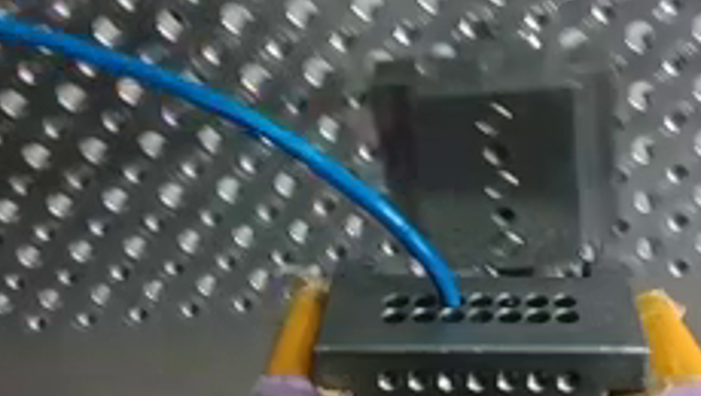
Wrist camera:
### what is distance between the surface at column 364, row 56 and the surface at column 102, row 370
6.9 in

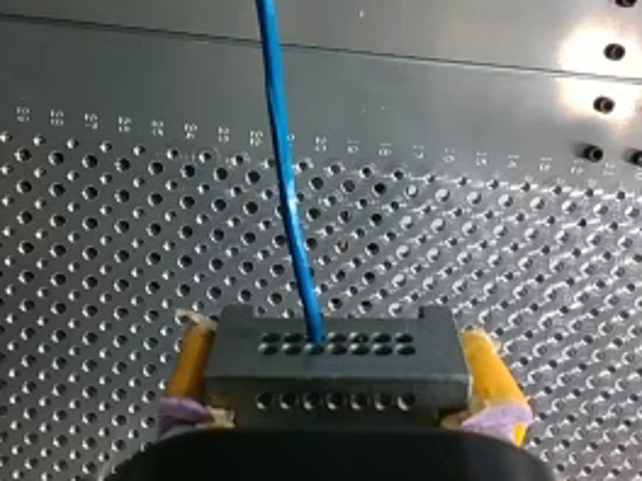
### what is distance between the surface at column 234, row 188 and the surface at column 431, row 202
4.9 in

